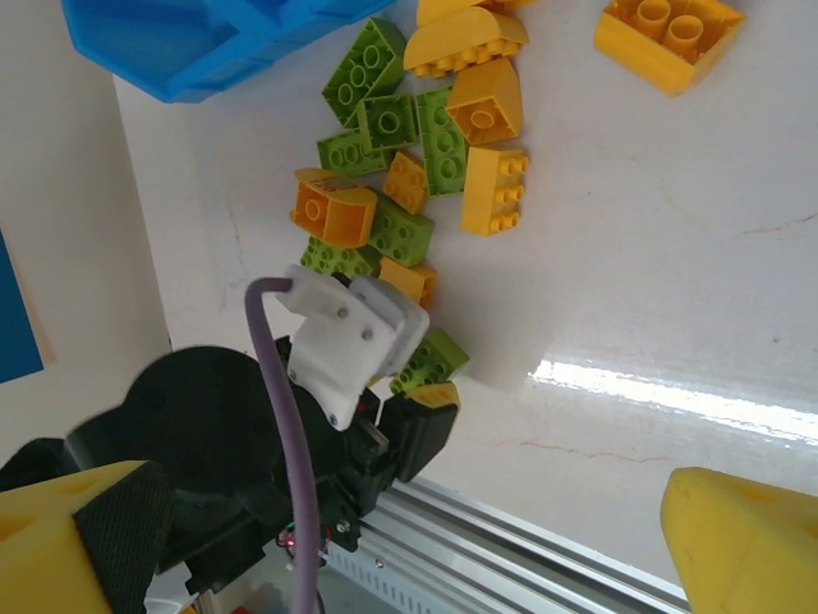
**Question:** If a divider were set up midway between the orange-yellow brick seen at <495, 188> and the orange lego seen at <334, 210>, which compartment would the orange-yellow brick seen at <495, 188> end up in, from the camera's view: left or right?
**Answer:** right

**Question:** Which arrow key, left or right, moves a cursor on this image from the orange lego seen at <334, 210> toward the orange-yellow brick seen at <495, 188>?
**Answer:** right

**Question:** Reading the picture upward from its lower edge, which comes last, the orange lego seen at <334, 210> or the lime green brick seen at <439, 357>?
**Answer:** the orange lego

